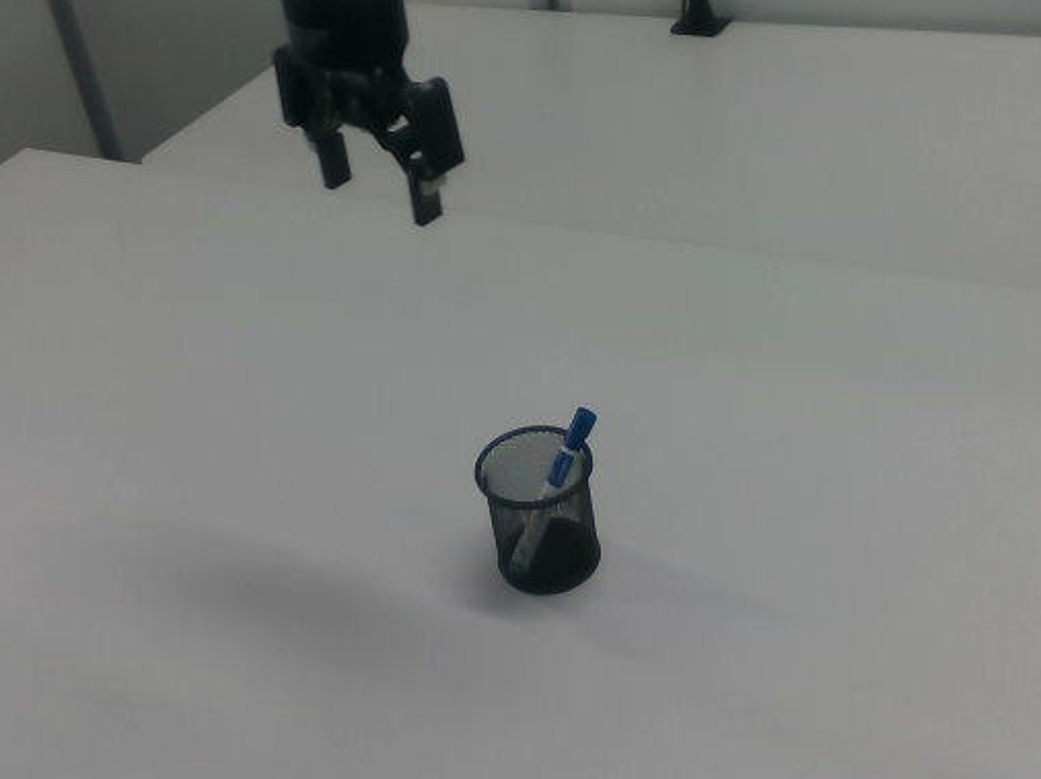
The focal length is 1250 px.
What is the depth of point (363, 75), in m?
0.790
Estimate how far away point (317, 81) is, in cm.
82.7
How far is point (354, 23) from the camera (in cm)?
75.5
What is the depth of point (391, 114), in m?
0.799
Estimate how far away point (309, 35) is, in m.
0.764
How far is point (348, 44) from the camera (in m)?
0.762
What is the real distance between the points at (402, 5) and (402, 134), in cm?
8.2
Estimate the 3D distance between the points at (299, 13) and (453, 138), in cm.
12.2
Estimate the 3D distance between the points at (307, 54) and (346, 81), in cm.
3.9
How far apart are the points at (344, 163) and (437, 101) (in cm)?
13.6
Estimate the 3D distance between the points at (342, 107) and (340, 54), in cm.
6.4
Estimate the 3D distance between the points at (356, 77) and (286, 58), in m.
0.069
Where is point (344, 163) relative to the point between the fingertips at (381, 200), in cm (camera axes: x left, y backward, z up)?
2.9, -2.2, 2.8
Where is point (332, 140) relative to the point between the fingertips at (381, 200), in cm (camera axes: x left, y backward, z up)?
3.5, -0.7, 4.2
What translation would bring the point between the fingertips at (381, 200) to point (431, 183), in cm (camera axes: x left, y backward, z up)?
-3.8, 4.6, 0.8
